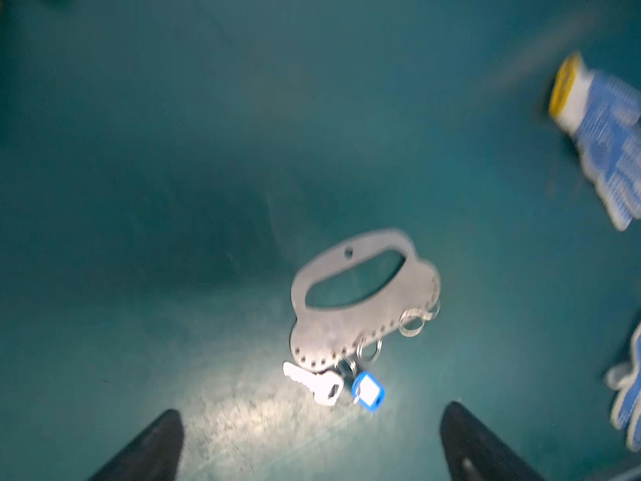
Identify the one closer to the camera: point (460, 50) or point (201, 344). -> Pretty sure it's point (201, 344).
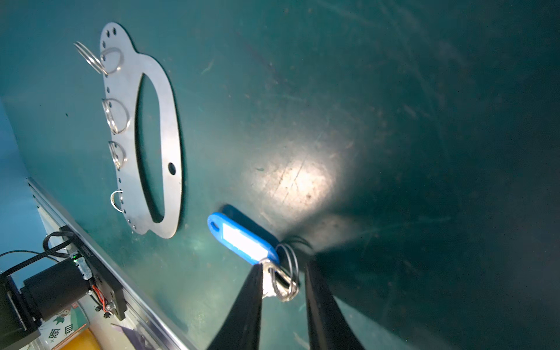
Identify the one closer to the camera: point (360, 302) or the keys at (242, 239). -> Pretty sure it's point (360, 302).
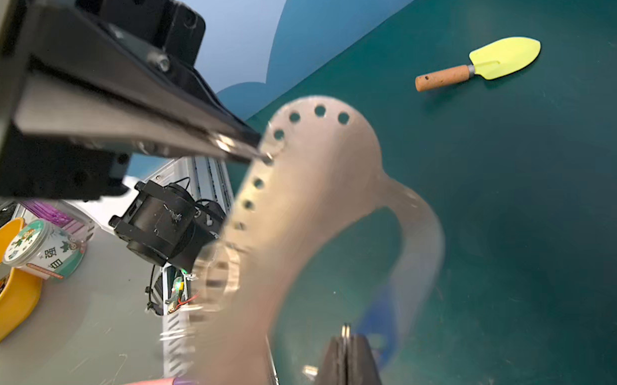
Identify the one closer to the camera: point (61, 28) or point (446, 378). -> Pretty sure it's point (61, 28).
